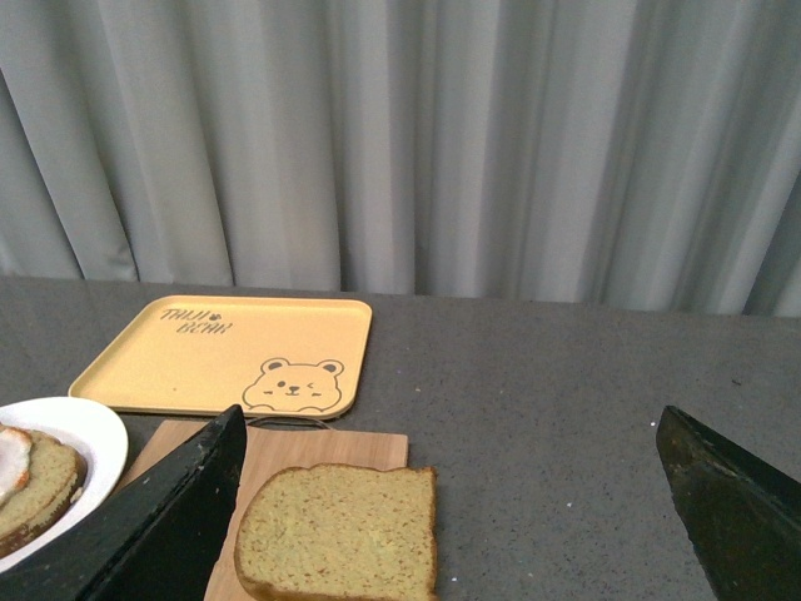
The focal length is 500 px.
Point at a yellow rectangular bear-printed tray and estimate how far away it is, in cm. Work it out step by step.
Location: (189, 357)
Endpoints: (100, 353), (362, 360)
Apparent size = sqrt((362 - 100)^2 + (360 - 353)^2) = 262 px
Real size: about 31.3 cm
Distance from the camera = focal length * real size / apparent size = 500 * 31.3 / 262 = 59.7 cm
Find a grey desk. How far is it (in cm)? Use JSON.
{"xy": [551, 390], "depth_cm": 54.8}
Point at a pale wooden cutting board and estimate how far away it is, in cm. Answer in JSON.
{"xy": [328, 446], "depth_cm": 46.0}
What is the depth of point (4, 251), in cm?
75.9
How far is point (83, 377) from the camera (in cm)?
55.2
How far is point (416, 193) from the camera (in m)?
0.69
